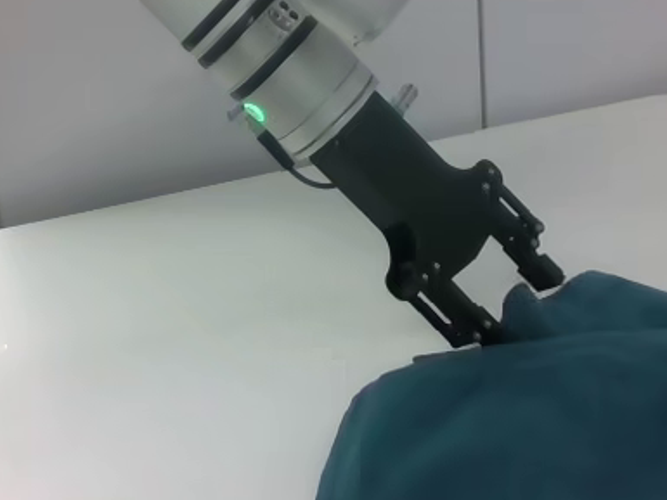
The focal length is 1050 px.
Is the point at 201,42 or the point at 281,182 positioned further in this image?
the point at 281,182

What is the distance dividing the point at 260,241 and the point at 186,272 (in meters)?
0.059

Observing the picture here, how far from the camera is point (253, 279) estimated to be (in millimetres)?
684

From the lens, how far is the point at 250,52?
48.3 cm

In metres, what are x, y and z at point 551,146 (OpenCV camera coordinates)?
(0.162, -0.078, 0.800)

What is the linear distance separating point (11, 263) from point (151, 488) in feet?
0.932

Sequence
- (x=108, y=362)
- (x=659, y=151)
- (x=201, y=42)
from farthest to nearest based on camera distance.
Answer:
(x=659, y=151) > (x=108, y=362) > (x=201, y=42)

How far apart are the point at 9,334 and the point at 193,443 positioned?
0.180 meters

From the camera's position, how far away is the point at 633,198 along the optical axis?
28.24 inches

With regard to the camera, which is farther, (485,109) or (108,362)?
(485,109)

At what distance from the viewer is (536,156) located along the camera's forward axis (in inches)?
31.05

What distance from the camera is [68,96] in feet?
2.565

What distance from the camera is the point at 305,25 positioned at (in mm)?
487

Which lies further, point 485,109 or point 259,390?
point 485,109

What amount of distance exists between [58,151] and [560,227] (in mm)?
382

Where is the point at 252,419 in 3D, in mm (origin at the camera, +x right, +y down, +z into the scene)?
(-44, 91, 560)

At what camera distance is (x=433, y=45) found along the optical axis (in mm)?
806

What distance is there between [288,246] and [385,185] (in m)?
0.207

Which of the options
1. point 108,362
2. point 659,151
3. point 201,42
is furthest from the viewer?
point 659,151

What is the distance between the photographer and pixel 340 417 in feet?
1.818

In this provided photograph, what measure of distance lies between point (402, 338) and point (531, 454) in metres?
0.127

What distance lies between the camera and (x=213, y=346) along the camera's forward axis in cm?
62.3

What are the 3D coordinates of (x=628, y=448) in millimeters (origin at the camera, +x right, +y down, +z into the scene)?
(136, 92, 500)
